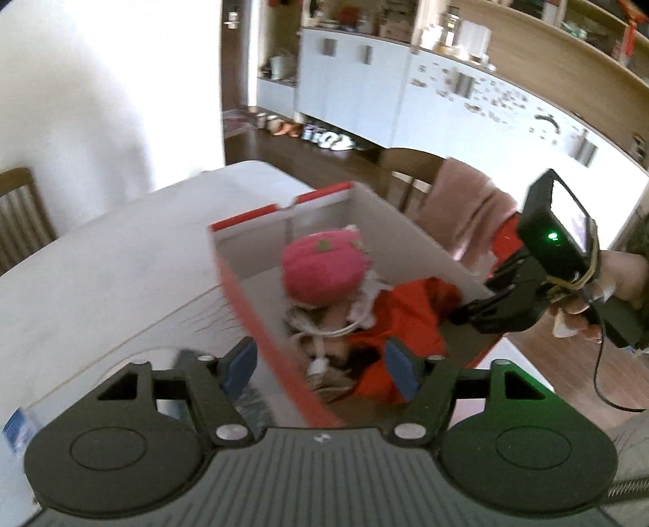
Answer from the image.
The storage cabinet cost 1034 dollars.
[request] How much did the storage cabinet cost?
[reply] 1034 dollars
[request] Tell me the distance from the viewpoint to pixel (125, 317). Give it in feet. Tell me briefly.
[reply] 1.1 ft or so.
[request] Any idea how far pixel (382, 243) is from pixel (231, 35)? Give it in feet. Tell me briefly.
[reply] 9.8 ft
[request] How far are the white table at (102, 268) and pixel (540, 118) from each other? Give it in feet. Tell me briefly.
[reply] Just about 6.2 ft.
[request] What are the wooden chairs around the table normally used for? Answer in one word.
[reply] Sitting
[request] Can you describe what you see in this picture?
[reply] Your black gripper jaws are in front of an open red and white box on a white table, holding a round pink item, a white cable and some red fabric, while a hand at the right holds another device and white cabinets stand behind.
